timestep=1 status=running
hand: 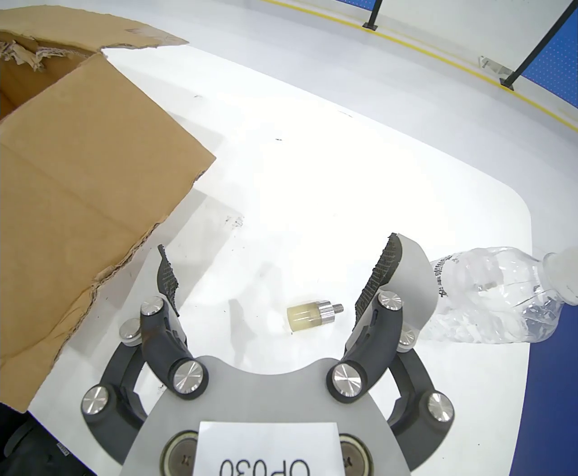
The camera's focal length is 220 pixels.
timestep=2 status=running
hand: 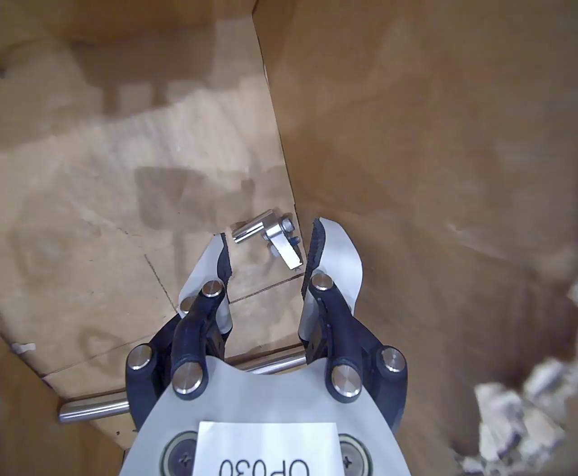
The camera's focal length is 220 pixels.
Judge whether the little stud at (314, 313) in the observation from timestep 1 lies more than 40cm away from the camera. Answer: No.
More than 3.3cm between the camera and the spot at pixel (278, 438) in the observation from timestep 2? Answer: Yes.
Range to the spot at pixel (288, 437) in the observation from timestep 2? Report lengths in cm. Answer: 5.8
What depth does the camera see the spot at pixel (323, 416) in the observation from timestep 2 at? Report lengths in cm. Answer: 6.2
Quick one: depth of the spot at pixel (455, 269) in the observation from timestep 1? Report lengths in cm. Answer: 15.4
